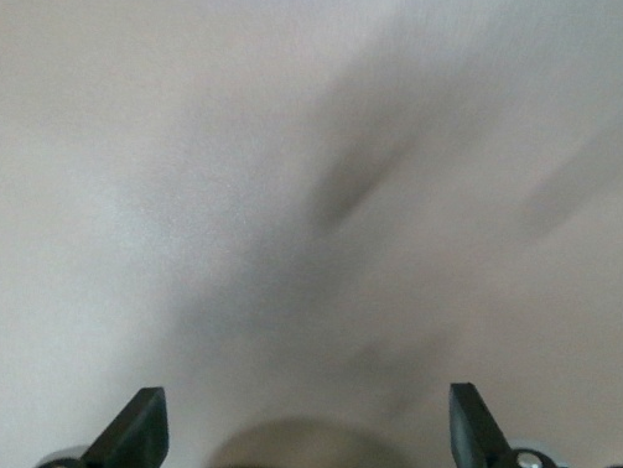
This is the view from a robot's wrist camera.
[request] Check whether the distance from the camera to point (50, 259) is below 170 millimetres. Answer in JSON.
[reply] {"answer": false}
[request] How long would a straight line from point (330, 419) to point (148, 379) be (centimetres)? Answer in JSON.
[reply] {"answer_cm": 10}
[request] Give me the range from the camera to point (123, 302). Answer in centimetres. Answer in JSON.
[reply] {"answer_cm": 24}
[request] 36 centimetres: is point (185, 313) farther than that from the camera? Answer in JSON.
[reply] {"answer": false}
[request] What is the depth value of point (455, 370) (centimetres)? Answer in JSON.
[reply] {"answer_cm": 23}
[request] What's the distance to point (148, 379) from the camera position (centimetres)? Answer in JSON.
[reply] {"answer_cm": 26}
